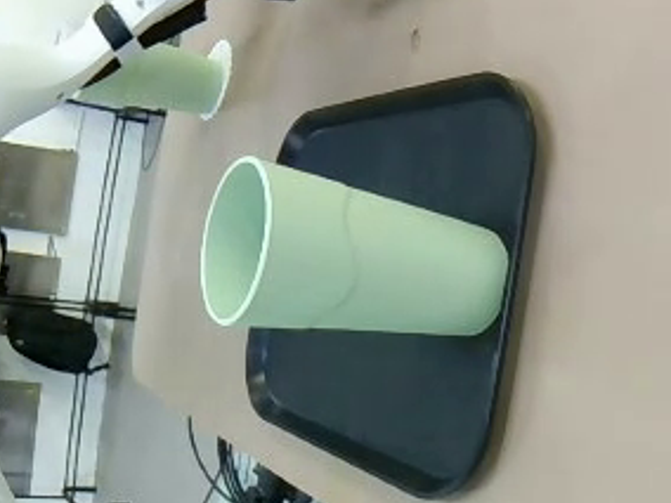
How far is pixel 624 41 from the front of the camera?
0.436m

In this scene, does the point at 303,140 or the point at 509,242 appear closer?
the point at 509,242

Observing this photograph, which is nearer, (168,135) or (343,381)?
(343,381)

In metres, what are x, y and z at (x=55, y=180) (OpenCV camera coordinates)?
(-1.376, -0.375, 4.089)

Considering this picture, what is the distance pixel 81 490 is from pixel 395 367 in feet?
13.251

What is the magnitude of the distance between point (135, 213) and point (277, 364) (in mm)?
3616

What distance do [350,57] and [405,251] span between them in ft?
1.001

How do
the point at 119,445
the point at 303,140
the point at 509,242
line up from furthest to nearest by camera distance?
the point at 119,445
the point at 303,140
the point at 509,242

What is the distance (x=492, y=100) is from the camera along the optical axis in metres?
0.524

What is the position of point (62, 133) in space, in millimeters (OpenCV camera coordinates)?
(-1341, -608, 4087)

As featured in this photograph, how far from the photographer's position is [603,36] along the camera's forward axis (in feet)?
1.473

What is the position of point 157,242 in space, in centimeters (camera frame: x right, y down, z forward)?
(-22.9, -1.5, 109.0)

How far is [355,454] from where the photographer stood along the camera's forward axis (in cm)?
58.4

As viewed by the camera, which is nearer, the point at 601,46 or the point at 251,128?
the point at 601,46

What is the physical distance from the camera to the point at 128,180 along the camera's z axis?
419.2 centimetres

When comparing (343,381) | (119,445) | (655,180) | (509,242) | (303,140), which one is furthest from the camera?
(119,445)

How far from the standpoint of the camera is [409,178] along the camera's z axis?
1.943ft

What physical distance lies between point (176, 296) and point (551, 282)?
62.5 centimetres

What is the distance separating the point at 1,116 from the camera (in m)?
0.729

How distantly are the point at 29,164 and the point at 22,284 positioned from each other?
59.2 cm

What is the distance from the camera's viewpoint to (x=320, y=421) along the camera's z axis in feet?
2.127

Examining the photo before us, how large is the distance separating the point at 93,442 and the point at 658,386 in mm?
4186

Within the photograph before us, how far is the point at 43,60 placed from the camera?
745mm
